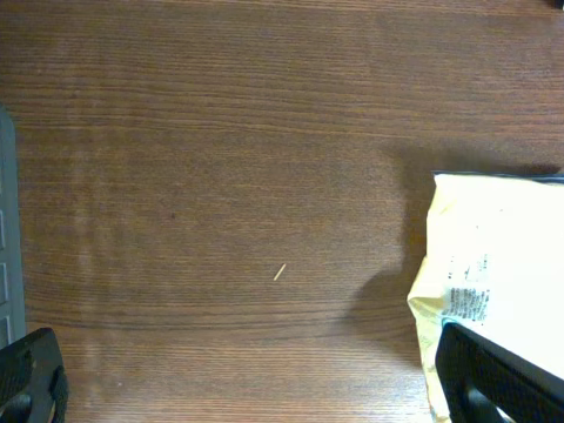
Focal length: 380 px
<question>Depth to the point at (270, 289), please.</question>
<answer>Somewhere near 0.315 metres.</answer>
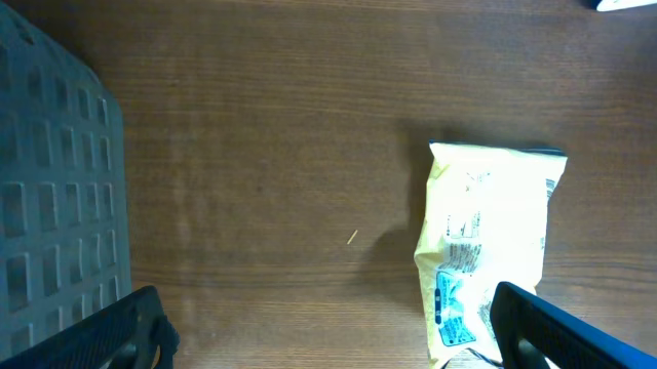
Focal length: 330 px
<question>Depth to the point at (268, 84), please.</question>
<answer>Somewhere near 0.318 metres.</answer>
